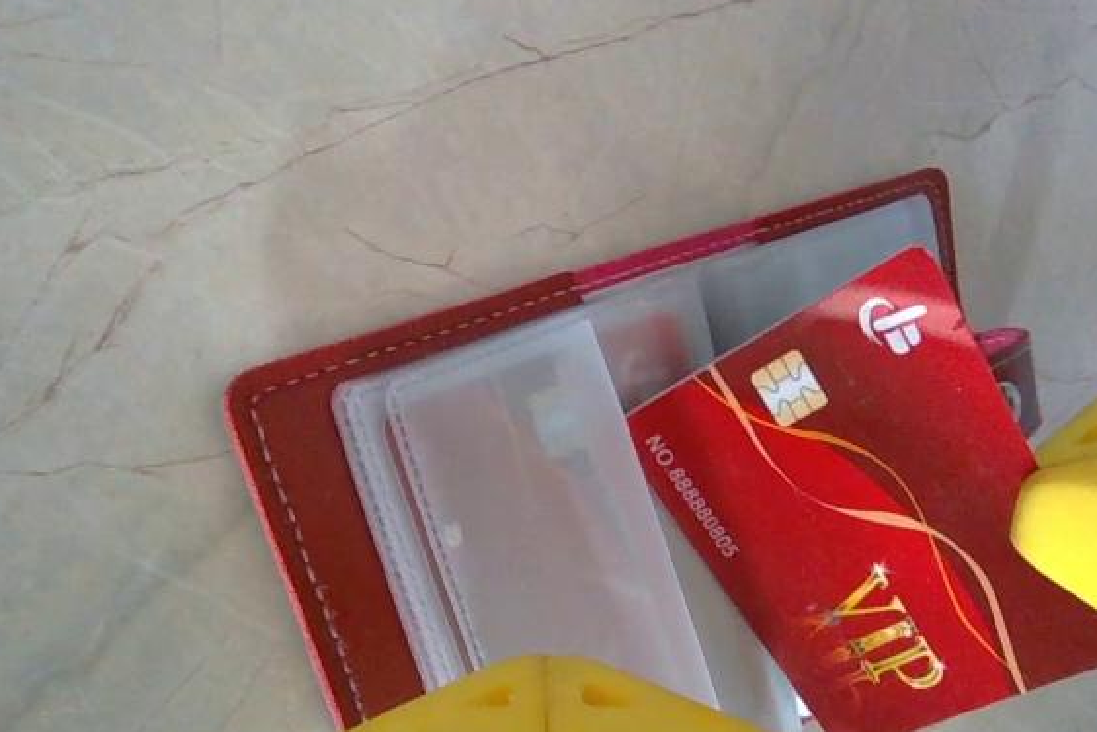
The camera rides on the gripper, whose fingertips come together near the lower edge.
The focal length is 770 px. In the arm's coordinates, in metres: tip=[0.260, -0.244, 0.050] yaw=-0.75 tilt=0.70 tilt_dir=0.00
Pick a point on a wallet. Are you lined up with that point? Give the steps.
Wallet: pixel (463, 518)
Where the gripper would land, going straight down: (463, 647)
Offset right in the image ~ 0.000 m
Offset up in the image ~ 0.019 m
Image right, in the arm's axes = (cos(yaw), sin(yaw)) = (cos(-0.75), sin(-0.75)) = (0.732, -0.682)
Image up, in the arm's axes = (-sin(yaw), cos(yaw)) = (0.682, 0.732)
Move = offset right * image right + offset up * image up = 0.000 * (0.732, -0.682) + 0.019 * (0.682, 0.732) = (0.013, 0.014) m
Target = tip + move = (0.260, -0.244) + (0.013, 0.014) = (0.273, -0.230) m
Distance to move = sqrt(0.013**2 + 0.014**2) = 0.019 m
Lined up (within 0.02 m)? 0.019 < 0.02, so yes
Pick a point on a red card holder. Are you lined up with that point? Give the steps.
Red card holder: pixel (282, 420)
Where the gripper would land, going straight down: (463, 647)
Offset right in the image ~ -0.024 m
Offset up in the image ~ 0.033 m
Image right, in the arm's axes = (cos(yaw), sin(yaw)) = (cos(-0.75), sin(-0.75)) = (0.732, -0.682)
Image up, in the arm's axes = (-sin(yaw), cos(yaw)) = (0.682, 0.732)
Move = offset right * image right + offset up * image up = -0.024 * (0.732, -0.682) + 0.033 * (0.682, 0.732) = (0.005, 0.041) m
Target = tip + move = (0.260, -0.244) + (0.005, 0.041) = (0.265, -0.203) m
Distance to move = sqrt(0.005**2 + 0.041**2) = 0.041 m
Lined up (within 0.02 m)? 0.041 >= 0.02, so no
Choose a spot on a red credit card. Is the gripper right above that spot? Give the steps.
Red credit card: pixel (840, 465)
Where the gripper would land, going straight down: (463, 647)
Offset right in the image ~ 0.057 m
Offset up in the image ~ 0.026 m
Image right, in the arm's axes = (cos(yaw), sin(yaw)) = (cos(-0.75), sin(-0.75)) = (0.732, -0.682)
Image up, in the arm's axes = (-sin(yaw), cos(yaw)) = (0.682, 0.732)
Move = offset right * image right + offset up * image up = 0.057 * (0.732, -0.682) + 0.026 * (0.682, 0.732) = (0.059, -0.020) m
Target = tip + move = (0.260, -0.244) + (0.059, -0.020) = (0.319, -0.264) m
Distance to move = sqrt(0.059**2 + (-0.020)**2) = 0.062 m
Lined up (within 0.02 m)? 0.062 >= 0.02, so no
